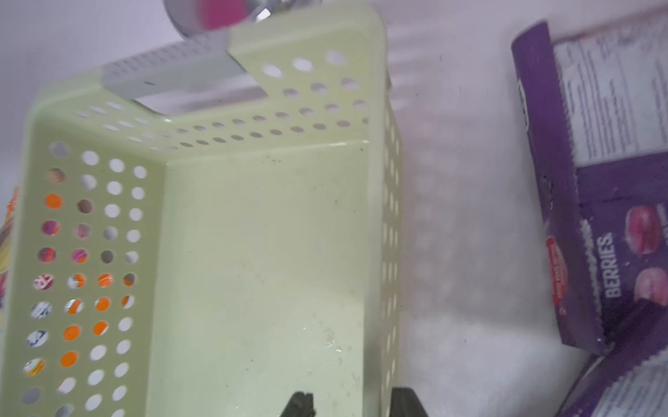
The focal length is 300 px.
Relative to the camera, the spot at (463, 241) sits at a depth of 158 millimetres.
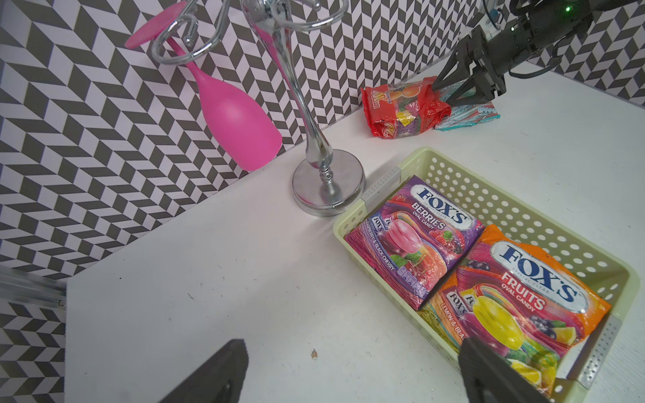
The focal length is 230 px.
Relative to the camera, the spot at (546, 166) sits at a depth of 422 millimetres.
